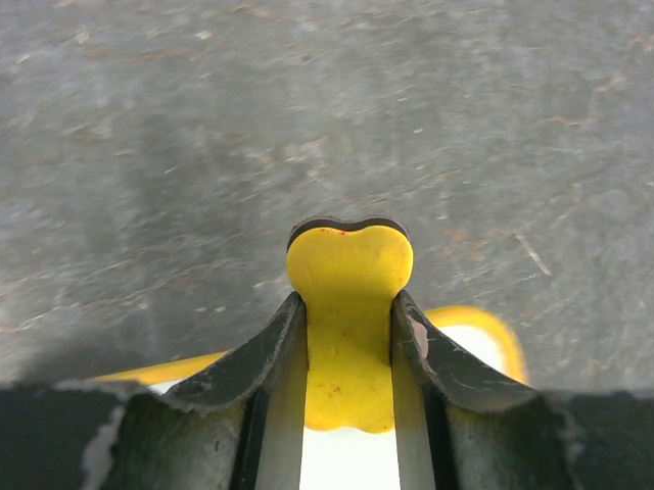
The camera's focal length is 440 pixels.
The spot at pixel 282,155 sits 27 cm from the camera.
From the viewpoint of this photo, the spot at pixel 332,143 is 29 cm away.
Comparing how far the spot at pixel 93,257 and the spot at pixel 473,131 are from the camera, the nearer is the spot at pixel 93,257.
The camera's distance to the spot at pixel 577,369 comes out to 44 cm.
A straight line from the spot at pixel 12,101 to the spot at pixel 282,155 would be 13 cm long.
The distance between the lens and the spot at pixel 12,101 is 21 cm.
